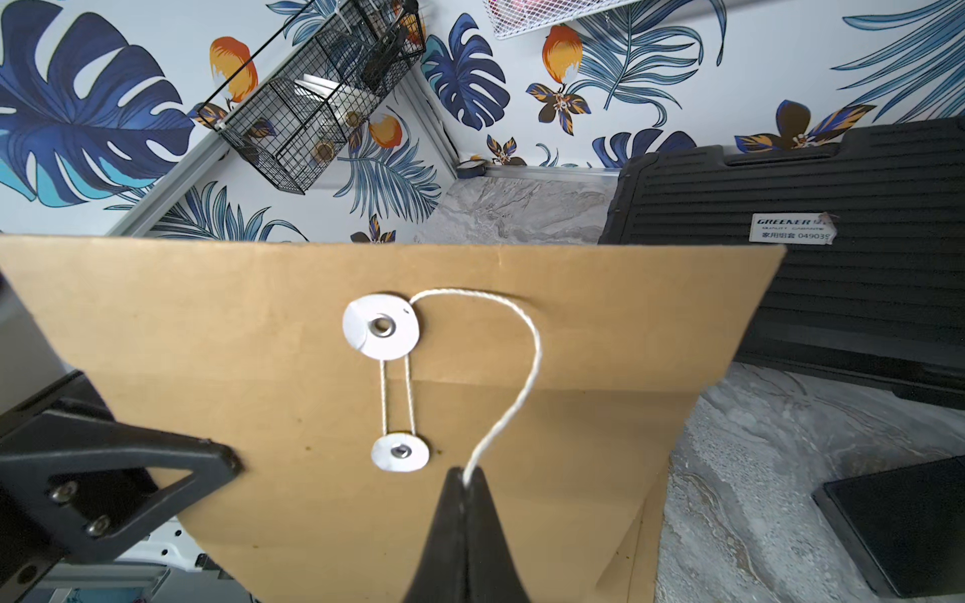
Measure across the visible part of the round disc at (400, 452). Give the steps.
Actual size ≈ 2.4 cm
Edge pixels: (371, 452), (429, 452)
Size in pixels = 429 - 371 = 58 px
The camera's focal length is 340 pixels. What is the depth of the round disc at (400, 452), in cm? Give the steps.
Depth = focal length · actual size / size in pixels = 340 · 2.4 / 58 = 14.1 cm
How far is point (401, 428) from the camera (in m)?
0.129
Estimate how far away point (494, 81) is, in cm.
67.3
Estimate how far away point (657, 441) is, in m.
0.119
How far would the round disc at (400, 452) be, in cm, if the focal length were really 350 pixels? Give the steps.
Depth = focal length · actual size / size in pixels = 350 · 2.4 / 58 = 14.5 cm
